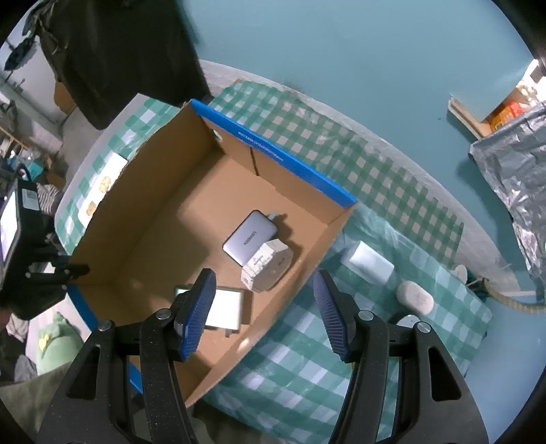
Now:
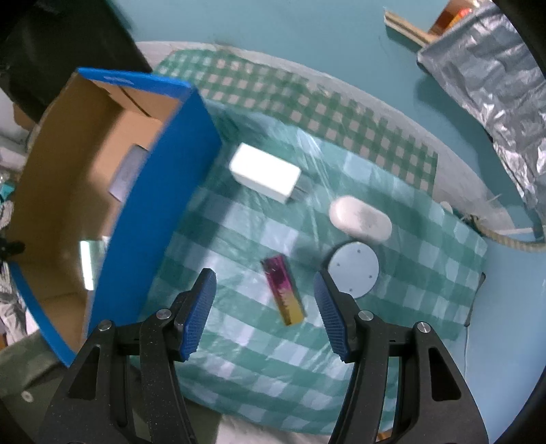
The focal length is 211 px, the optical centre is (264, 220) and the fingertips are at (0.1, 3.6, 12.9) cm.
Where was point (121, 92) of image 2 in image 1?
[247, 150]
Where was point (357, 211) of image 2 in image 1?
[416, 293]
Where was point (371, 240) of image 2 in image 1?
[420, 313]
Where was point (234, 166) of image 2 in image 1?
[354, 259]
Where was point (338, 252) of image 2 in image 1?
[400, 321]
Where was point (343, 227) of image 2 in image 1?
[405, 304]
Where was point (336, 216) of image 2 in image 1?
[401, 295]
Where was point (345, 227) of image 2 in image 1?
[406, 303]
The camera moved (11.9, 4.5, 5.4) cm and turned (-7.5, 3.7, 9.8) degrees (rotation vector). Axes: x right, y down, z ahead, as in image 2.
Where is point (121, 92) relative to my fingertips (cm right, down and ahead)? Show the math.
Match in image 1: (247, 150)
Lens distortion: too large to triangulate
Depth ≈ 17.4 cm
Right of the camera ≈ -17.3 cm
Down from the camera ≈ -15.5 cm
From the fingertips = (right, down, depth) - fingertips = (-17.3, -15.5, 17.4) - (0.1, 3.6, 12.9) = (-17.4, -19.1, 4.5) cm
If I closed now, would that point be between the fingertips? no
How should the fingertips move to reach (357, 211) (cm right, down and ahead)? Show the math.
Match in image 1: (416, 293)
Lens distortion: too large to triangulate
Depth ≈ 20.0 cm
Right of the camera ≈ 9.4 cm
Down from the camera ≈ -0.9 cm
From the fingertips = (right, down, depth) - fingertips = (9.4, -0.9, 20.0) - (0.1, 3.6, 12.9) = (9.3, -4.5, 7.1) cm
If I closed now, would that point be between the fingertips? no
